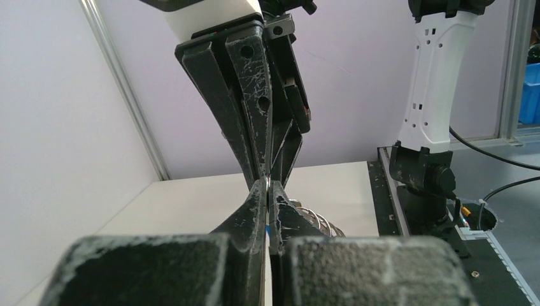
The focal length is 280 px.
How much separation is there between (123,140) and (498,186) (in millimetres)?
957

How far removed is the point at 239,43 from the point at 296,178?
0.60m

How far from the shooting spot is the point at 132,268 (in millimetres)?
31

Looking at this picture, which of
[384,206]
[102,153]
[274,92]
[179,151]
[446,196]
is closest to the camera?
[274,92]

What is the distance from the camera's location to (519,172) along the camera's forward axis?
556 mm

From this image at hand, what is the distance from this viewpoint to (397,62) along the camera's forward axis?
0.68 m

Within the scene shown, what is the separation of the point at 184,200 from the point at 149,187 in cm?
21.6

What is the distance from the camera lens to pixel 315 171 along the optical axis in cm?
75.5

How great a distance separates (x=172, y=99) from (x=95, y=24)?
284mm

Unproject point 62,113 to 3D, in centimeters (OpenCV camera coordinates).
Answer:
(-51.5, -10.1, 66.7)

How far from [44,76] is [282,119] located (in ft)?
2.32

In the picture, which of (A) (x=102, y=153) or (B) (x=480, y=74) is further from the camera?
(A) (x=102, y=153)

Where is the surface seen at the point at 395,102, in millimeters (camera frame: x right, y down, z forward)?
(330, -141, 731)

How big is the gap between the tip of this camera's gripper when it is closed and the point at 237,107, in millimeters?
59

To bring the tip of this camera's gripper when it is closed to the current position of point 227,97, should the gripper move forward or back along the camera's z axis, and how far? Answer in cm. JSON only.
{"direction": "forward", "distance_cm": 2.6}

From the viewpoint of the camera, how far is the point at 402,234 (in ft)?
1.56

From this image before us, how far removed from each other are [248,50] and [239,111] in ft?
0.12

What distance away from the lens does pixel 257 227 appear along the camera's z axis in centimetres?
8.5

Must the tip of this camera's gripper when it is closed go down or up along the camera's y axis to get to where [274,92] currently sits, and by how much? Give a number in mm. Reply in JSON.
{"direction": "up", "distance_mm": 61}

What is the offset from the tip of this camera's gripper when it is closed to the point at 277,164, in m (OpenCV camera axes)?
(0.006, -0.011, 0.052)

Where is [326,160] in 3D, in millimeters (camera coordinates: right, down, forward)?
(165, 16, 831)

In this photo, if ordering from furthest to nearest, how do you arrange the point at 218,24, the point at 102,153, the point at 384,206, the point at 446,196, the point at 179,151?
the point at 179,151 > the point at 102,153 > the point at 384,206 > the point at 446,196 > the point at 218,24

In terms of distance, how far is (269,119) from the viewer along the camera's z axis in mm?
175

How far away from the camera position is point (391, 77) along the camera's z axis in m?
0.70

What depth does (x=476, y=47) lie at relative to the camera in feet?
2.08

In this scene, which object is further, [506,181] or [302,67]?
[302,67]
